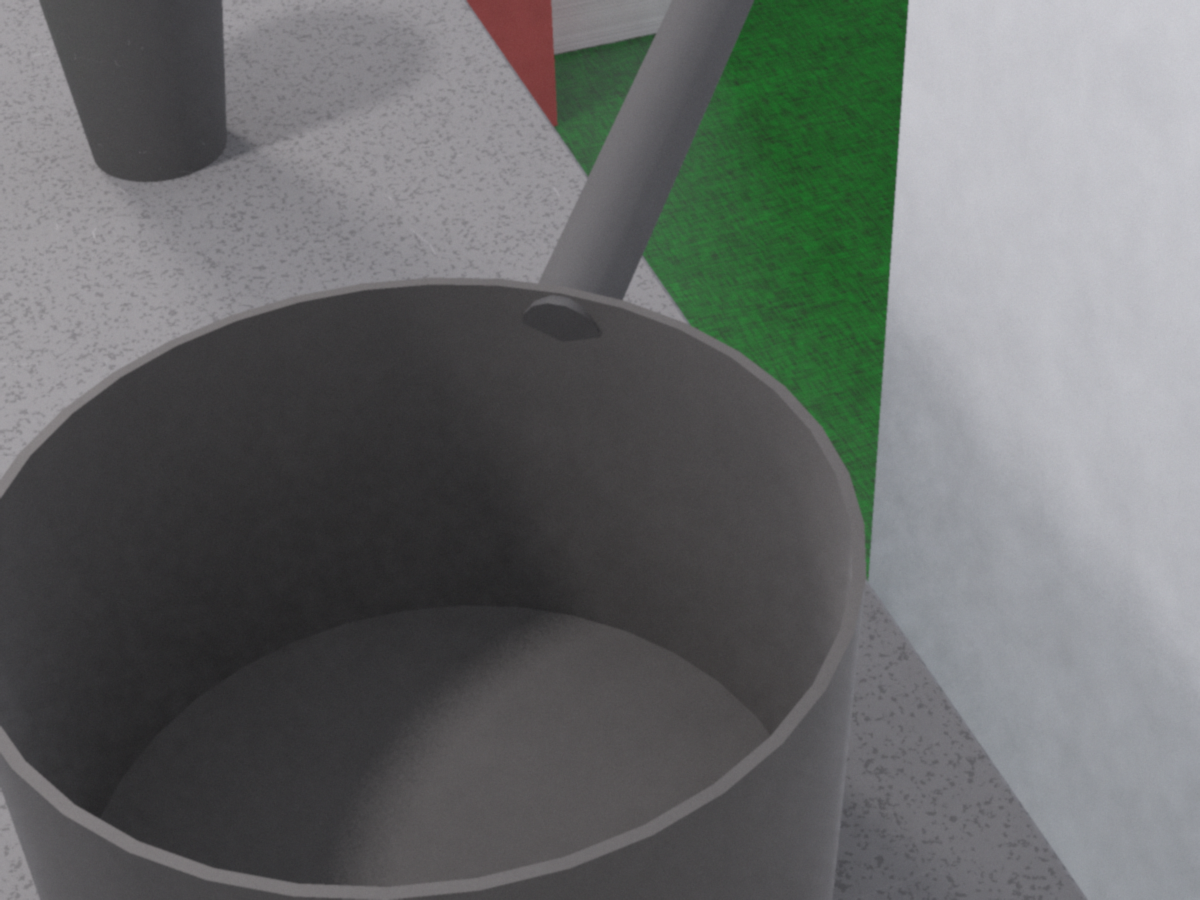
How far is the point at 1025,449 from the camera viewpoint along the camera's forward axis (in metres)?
1.15

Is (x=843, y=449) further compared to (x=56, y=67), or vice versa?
(x=843, y=449)

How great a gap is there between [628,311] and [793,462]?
0.06 m

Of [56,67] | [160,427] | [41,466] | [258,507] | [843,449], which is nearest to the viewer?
[41,466]

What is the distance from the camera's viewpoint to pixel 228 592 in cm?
58.8

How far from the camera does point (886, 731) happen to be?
58.5 centimetres

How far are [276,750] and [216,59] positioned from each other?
0.31m

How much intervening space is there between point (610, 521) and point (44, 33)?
433 mm

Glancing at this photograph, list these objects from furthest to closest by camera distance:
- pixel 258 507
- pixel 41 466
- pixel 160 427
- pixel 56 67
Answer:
pixel 56 67 → pixel 258 507 → pixel 160 427 → pixel 41 466

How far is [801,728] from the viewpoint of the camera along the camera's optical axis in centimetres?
43.5

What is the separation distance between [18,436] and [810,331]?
144.7cm

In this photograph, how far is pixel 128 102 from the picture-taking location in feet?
2.56

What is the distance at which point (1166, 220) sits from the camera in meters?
0.96

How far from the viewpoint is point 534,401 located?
0.57 meters

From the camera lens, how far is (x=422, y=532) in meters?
0.60

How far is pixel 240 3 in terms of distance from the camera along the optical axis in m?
0.91

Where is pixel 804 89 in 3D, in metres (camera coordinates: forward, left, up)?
(2.431, -0.230, 0.406)

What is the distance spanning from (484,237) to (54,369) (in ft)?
0.52

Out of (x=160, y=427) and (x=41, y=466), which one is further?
(x=160, y=427)

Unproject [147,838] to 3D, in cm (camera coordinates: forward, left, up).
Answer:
(55.8, 11.7, -10.0)

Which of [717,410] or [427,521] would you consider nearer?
[717,410]

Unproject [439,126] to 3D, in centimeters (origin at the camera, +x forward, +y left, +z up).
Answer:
(83.2, 6.2, 12.5)

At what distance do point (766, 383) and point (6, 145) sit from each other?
0.42 metres
